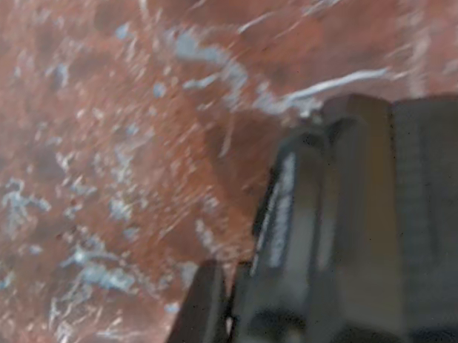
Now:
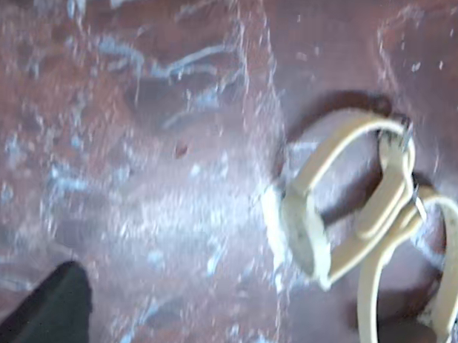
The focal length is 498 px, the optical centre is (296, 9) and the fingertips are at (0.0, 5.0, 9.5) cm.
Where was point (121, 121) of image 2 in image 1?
[198, 182]
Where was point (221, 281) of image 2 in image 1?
out of view
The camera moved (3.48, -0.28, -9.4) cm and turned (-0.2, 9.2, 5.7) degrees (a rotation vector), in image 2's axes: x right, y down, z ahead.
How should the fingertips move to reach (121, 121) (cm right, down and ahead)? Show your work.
Same point in image 1: (198, 182)
Lens distortion: small
With the camera's turn undone = (198, 182) rotated by (0.2, -9.2, -5.7) degrees = (131, 201)
Parallax in y = 201 - 121 = 80 px
Pixels from centre = 201 - 9 = 192 px
Depth = (focal length × move down - pixels from centre × move ahead) / parallax = (498 × (-0.28) - 192 × (-9.4)) / 80 = (-139.44 - (-1804.8)) / 80 = 1665.36 / 80 = 20.8 cm
Right of the camera ≈ -7.3 cm
Down from the camera ≈ 4.4 cm
From the fingertips = (right, down, depth) - fingertips = (-7.3, 4.4, 20.8) - (0.0, 5.0, 9.5) = (-7.3, -0.6, 11.3) cm
Between the fingers? no
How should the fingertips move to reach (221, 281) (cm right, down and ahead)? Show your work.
Same point in image 1: out of view, so can't triangulate
Estimated depth ≈ 22.1 cm
Right of the camera ≈ -3.3 cm
Down from the camera ≈ 11.3 cm
From the fingertips = (right, down, depth) - fingertips = (-3.3, 11.3, 22.1) - (0.0, 5.0, 9.5) = (-3.3, 6.3, 12.6) cm
Between the fingers? no
